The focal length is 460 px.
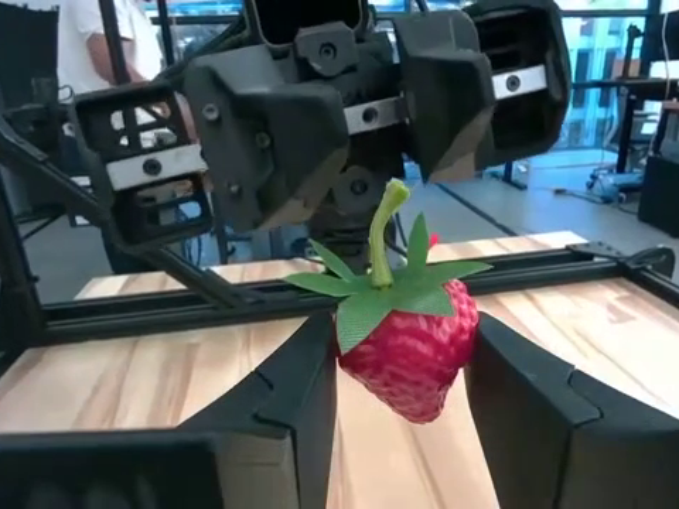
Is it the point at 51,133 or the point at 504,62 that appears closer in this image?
the point at 504,62

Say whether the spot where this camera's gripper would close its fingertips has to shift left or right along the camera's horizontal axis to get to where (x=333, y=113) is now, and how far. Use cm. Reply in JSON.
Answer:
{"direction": "left", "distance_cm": 1.8}

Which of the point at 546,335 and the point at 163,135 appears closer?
the point at 163,135

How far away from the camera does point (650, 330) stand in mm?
468

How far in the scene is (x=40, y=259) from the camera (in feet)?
10.152

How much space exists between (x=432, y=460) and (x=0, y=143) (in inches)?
18.68

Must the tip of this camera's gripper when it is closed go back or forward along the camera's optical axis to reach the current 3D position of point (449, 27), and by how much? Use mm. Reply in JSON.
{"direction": "forward", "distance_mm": 41}

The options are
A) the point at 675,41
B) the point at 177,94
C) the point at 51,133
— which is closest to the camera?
the point at 177,94

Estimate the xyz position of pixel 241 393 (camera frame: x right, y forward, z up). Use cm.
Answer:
(-1.4, 6.7, -2.0)

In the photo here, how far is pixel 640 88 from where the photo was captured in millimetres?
3450

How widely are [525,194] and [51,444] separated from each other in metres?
4.373

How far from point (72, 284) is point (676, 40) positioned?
443.8 cm

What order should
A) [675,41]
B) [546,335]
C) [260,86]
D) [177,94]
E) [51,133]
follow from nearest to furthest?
[260,86] < [177,94] < [546,335] < [51,133] < [675,41]

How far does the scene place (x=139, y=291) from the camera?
0.619 metres

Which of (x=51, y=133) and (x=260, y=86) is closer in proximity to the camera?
(x=260, y=86)

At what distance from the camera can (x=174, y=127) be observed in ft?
0.570

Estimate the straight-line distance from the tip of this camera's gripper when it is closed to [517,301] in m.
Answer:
0.481

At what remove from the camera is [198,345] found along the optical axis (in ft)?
1.643

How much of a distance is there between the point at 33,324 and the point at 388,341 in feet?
1.782

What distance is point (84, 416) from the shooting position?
40.5 centimetres

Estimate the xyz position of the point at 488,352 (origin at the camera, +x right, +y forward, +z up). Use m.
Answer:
(0.028, 0.086, -0.019)

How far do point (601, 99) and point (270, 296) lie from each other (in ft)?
15.308

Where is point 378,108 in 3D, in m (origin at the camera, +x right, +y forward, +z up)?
(0.015, 0.170, 0.054)

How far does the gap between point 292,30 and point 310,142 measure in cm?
9.7

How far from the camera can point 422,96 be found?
142 millimetres

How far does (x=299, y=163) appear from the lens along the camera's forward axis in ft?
0.395

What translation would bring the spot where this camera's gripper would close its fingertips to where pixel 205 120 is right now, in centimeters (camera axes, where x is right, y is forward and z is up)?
(-6.0, 4.2, 6.1)
